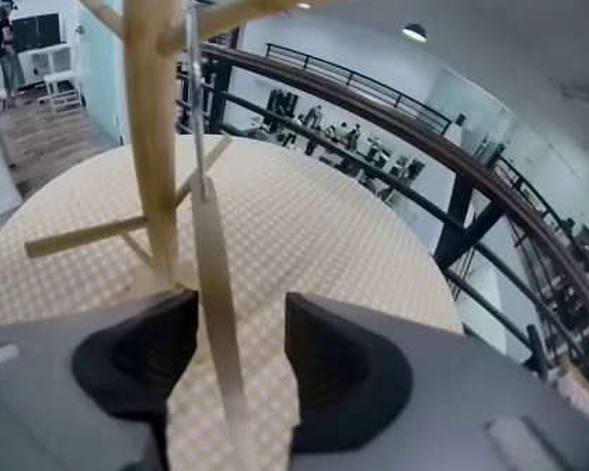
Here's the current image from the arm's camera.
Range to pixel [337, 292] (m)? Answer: 0.408 m.
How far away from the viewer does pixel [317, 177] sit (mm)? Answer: 651 mm.
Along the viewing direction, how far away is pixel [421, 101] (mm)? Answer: 5113 mm.
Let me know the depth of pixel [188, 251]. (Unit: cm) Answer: 34.6 cm.
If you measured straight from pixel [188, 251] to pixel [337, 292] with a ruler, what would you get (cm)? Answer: 28.0 cm.
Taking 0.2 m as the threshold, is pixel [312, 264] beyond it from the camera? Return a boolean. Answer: True
